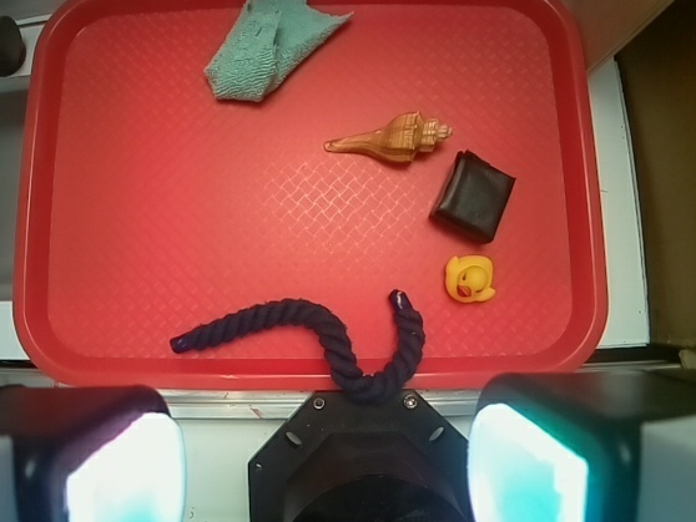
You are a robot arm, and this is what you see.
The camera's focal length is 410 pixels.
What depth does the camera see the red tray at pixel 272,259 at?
0.289m.
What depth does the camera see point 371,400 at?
0.258m.
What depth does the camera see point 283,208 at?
0.293m.
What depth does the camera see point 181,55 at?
0.299m.
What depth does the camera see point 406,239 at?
0.298m.
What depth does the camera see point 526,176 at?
0.310m.
